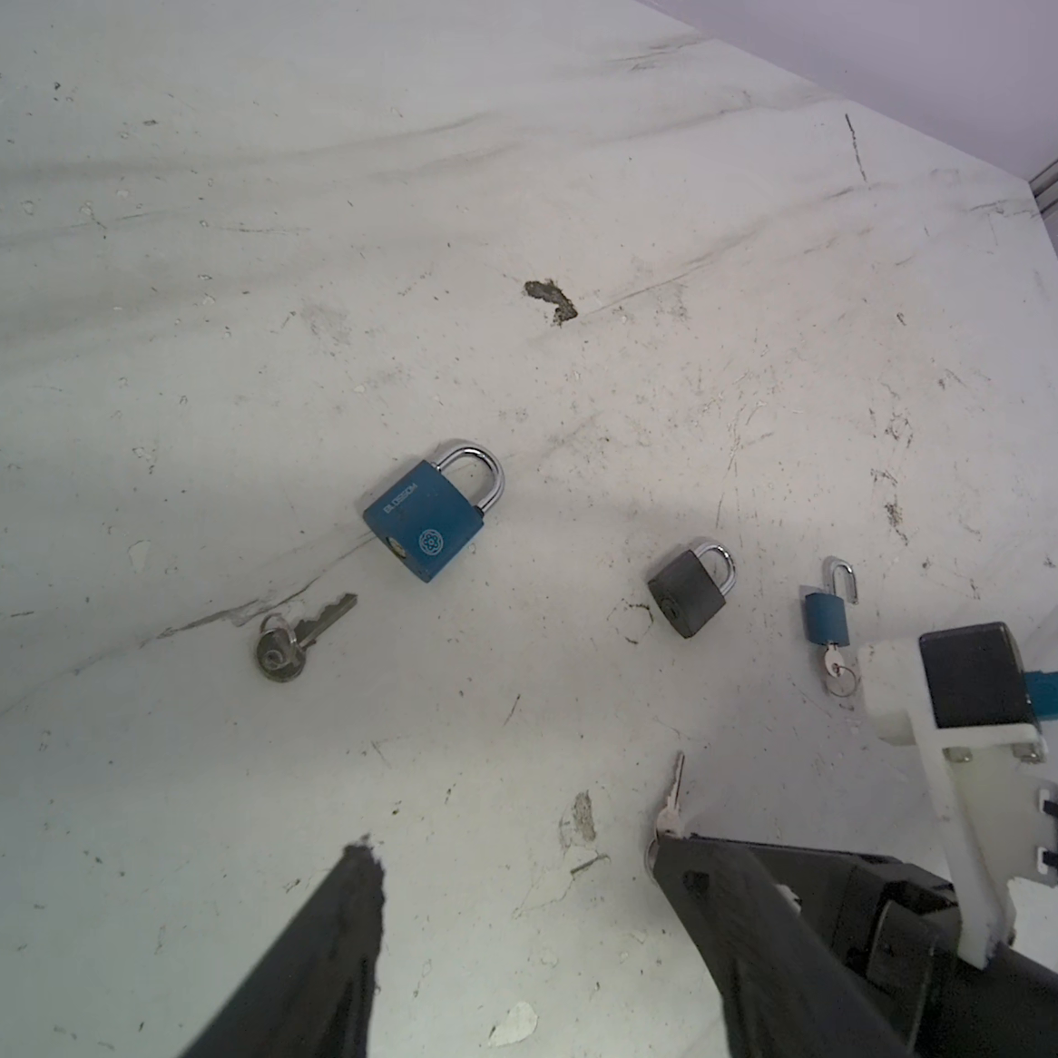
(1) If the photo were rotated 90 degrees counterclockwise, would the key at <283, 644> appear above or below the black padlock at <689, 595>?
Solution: Below.
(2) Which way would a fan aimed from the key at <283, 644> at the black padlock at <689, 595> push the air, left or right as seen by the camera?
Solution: Right.
